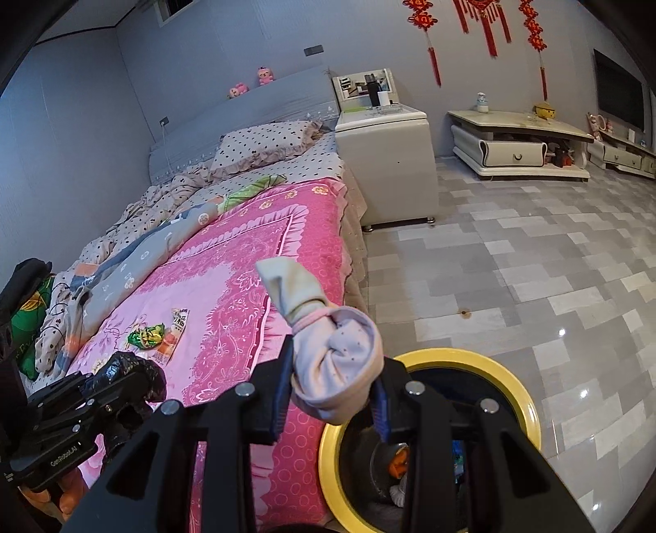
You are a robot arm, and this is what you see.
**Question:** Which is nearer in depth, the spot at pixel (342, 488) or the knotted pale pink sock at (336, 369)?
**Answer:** The knotted pale pink sock at (336, 369).

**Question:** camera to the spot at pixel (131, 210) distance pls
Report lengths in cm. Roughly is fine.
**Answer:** 151cm.

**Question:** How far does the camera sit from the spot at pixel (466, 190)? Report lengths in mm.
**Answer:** 1462mm.

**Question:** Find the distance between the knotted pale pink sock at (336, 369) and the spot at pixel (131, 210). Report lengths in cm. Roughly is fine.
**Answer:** 220cm.

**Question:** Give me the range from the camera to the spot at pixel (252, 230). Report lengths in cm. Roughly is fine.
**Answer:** 63cm.

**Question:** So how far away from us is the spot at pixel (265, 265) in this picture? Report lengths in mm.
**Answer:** 129mm.

